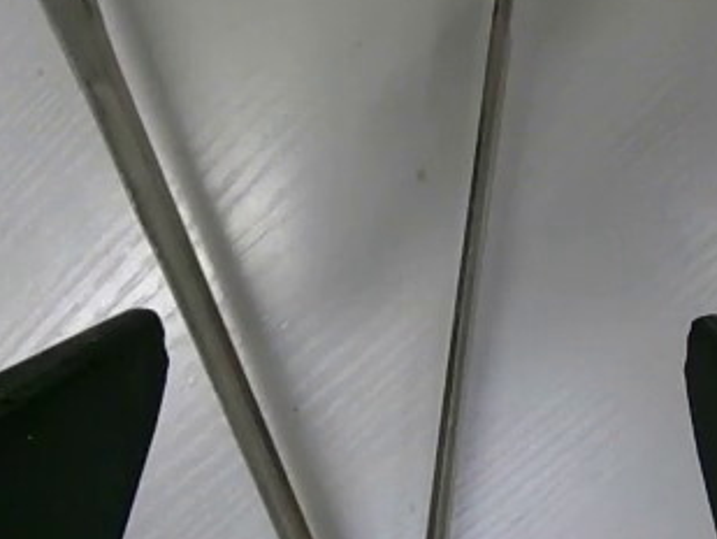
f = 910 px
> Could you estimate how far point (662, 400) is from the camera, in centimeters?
24.3cm, roughly.
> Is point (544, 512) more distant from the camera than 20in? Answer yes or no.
no
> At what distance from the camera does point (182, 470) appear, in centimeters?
Point (182, 470) sits about 25.9cm away.
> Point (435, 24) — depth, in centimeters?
The depth is 22.4cm.
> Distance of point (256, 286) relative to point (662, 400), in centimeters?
It's about 11.4cm.
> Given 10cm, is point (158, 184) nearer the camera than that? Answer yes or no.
no
